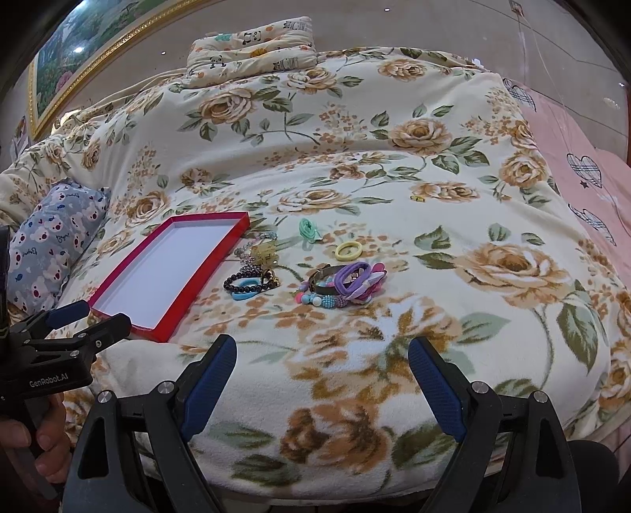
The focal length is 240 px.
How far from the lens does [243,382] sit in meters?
0.178

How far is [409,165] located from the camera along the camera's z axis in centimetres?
56.4

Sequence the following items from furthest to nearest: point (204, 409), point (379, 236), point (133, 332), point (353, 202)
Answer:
point (353, 202) → point (379, 236) → point (133, 332) → point (204, 409)

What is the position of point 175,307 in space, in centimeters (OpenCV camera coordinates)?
(-17.8, 4.6, 25.9)

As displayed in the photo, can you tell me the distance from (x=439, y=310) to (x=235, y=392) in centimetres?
20.0

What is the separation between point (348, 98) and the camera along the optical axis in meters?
0.578

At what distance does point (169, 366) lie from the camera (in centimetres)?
18.6

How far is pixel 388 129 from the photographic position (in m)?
0.601

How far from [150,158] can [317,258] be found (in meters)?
0.681

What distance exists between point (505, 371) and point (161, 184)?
2.867 ft

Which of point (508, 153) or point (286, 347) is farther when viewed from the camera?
point (508, 153)

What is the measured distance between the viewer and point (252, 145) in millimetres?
612

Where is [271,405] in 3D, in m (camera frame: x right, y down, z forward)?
(-0.038, 0.106, 0.166)

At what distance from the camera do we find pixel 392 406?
15.8 cm

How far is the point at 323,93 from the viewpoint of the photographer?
57.1 cm

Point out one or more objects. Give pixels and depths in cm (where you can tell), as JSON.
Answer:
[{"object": "green hair tie", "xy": [308, 231]}, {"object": "yellow ring", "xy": [348, 250]}, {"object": "shallow red box", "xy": [221, 252], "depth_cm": 35.9}, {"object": "black bead bracelet", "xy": [252, 282]}]

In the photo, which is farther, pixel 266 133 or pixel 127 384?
pixel 266 133

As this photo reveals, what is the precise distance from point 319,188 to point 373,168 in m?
0.162
